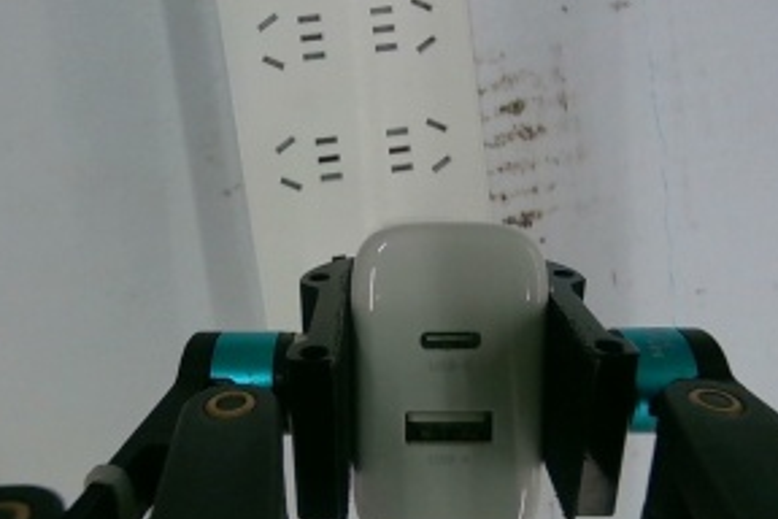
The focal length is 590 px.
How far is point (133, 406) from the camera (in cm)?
23.8
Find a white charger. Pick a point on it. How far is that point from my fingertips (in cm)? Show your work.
Where the fingertips would meet: at (420, 317), depth: about 11.2 cm
White charger: at (449, 279), depth: about 9.0 cm
Ahead = object depth - fingertip depth = 9.0 - 11.2 = -2.2 cm
Right of the fingertips: about 0.3 cm
Down from the fingertips: about -0.7 cm
Straight-line distance = sqrt(ahead^2 + right^2 + down^2) = sqrt((-2.2)^2 + 0.3^2 + (-0.7)^2) = 2.3 cm
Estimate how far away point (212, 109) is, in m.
0.23
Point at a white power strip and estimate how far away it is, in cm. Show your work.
Pixel: (344, 25)
Opposite edges: (238, 141), (477, 108)
Size in the image = sqrt((477 - 238)^2 + (141 - 108)^2) = 241 px
Actual size: about 8.4 cm
Distance from the camera = focal length * actual size / size in the image = 590 * 8.4 / 241 = 20.6 cm
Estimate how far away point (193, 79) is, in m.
0.23
